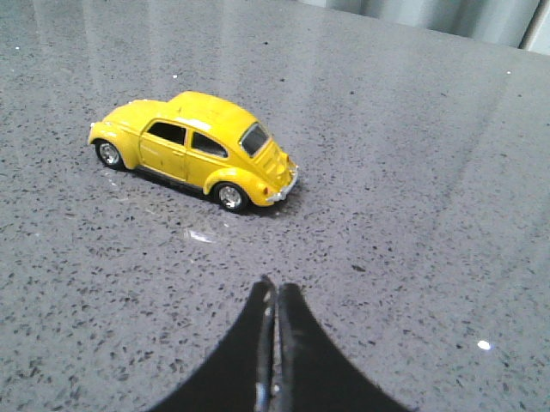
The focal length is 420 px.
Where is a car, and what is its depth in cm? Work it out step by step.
Pixel: (195, 139)
Edges: (111, 113), (296, 180)
Apparent span = √((296 − 111)² + (180 − 113)²) = 197 px
True span ≈ 10.3 cm
Distance from the camera = focal length × true span / apparent span = 420 × 10.3 / 197 = 22.0 cm
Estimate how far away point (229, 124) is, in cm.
20.2
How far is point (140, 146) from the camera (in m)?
0.210
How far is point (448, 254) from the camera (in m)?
0.208
